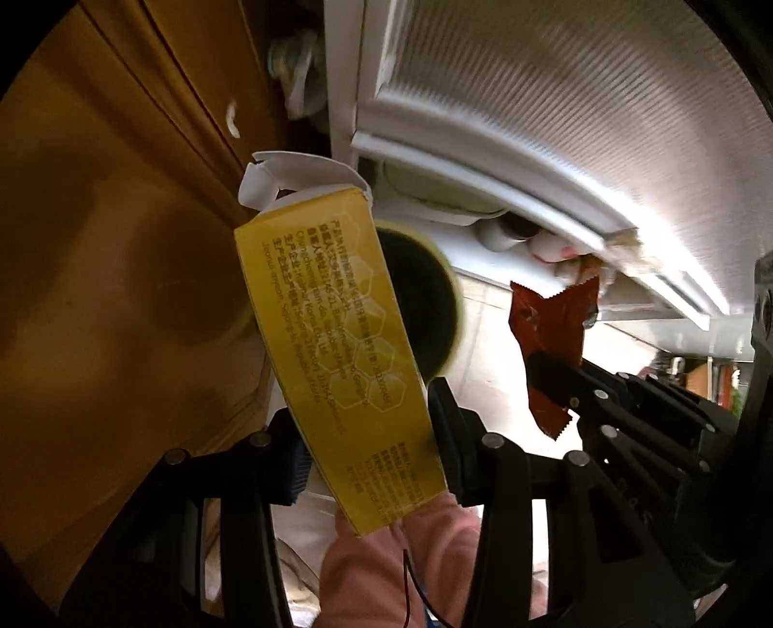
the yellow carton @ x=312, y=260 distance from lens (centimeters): 8.2
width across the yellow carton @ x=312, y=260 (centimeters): 4.0
